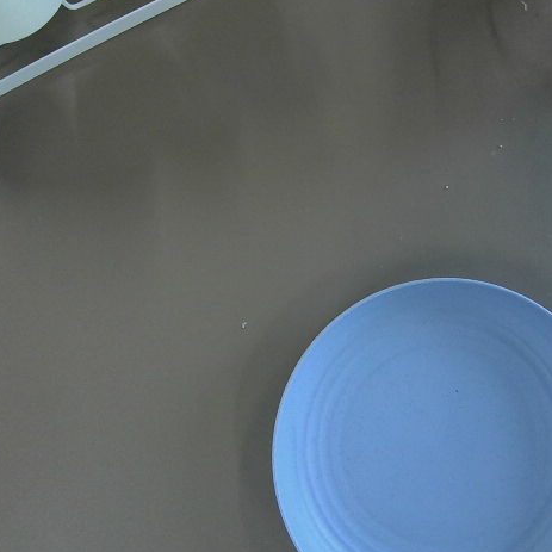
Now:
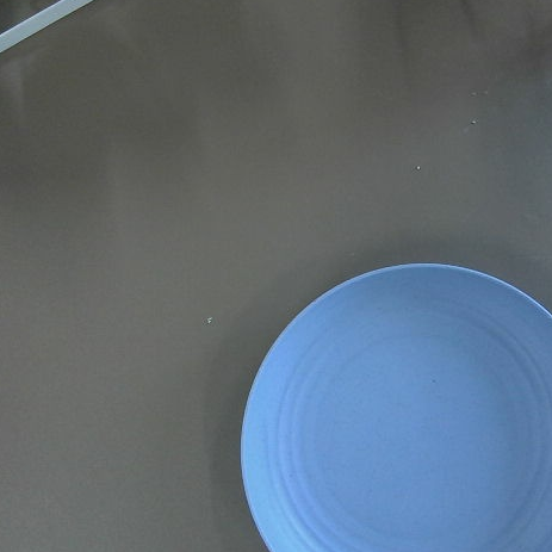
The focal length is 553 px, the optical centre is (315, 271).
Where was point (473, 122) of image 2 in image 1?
[500, 146]
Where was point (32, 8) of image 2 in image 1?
[89, 26]
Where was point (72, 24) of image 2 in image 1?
[125, 42]
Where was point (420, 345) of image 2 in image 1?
[444, 356]
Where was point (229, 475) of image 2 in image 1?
[257, 475]
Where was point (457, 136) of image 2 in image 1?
[484, 159]
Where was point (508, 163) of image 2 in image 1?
[532, 186]
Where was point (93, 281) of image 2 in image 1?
[135, 285]
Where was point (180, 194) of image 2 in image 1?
[221, 205]
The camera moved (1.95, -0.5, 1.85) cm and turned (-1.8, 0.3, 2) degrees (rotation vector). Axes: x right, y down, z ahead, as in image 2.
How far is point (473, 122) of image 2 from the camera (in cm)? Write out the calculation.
In image 1: (500, 146)
Lens distortion: small
With the camera's turn undone = (500, 146) rotated by (1.8, -0.3, -2) degrees = (493, 121)
Disparity in x = 493 − 473 = 20 px
Pixels from centre = 493 − 315 = 178 px
Depth = (focal length × move right − pixels from centre × move ahead) ÷ disparity = (553 × 1.95 − 178 × 1.85) ÷ 20 = (1078.35 − 329.3) ÷ 20 = 749.05 ÷ 20 = 37.5 cm
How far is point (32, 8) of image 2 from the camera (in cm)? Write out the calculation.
In image 1: (89, 26)
Lens distortion: small
With the camera's turn undone = (89, 26) rotated by (1.8, -0.3, -2) degrees = (73, 13)
Disparity in x = 73 − 32 = 41 px
Pixels from centre = 73 − 315 = -242 px
Depth = (focal length × move right − pixels from centre × move ahead) ÷ disparity = (553 × 1.95 − (-242) × 1.85) ÷ 41 = (1078.35 − (-447.7)) ÷ 41 = 1526.05 ÷ 41 = 37.2 cm
